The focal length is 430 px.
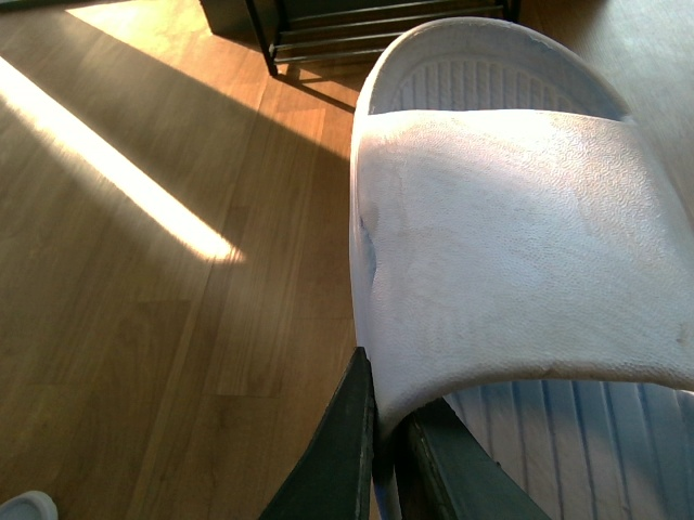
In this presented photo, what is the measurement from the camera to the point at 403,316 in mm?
78

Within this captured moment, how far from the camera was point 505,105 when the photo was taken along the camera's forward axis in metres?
0.151

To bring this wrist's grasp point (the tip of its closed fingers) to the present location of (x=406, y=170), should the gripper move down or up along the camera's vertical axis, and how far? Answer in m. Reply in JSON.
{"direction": "up", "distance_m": 0.044}

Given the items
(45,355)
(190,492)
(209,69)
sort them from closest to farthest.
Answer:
(190,492)
(45,355)
(209,69)

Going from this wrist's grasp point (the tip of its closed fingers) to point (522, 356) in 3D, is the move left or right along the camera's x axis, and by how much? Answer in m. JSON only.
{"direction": "right", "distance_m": 0.020}

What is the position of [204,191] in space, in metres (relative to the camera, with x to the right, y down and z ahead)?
(-0.247, -0.128, 0.745)

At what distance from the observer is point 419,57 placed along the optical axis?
0.473 feet

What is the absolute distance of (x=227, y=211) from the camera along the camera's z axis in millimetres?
711

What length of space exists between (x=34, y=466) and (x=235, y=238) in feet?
1.293

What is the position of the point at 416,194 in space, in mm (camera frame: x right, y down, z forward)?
(15, -15, 94)

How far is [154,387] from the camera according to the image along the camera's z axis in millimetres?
566

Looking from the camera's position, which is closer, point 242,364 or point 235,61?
point 242,364

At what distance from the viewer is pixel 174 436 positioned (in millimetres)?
527

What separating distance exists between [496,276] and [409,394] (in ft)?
0.087

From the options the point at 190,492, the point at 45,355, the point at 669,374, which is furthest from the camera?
the point at 45,355

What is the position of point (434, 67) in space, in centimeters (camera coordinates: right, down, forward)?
(3.0, -6.8, 14.7)

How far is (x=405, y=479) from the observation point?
7.3 cm

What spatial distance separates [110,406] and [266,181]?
1.326ft

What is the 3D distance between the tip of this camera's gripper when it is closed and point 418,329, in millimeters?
28

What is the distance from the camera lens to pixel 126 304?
2.113 ft

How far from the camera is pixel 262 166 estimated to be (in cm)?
74.4

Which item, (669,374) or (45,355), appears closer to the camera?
(669,374)

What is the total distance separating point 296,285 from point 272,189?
0.190 metres

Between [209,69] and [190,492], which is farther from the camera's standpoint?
[209,69]

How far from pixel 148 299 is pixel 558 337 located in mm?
663

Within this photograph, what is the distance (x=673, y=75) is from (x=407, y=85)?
804 millimetres

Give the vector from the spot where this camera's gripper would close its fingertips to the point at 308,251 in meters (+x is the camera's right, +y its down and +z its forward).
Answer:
(-0.065, -0.042, 0.541)
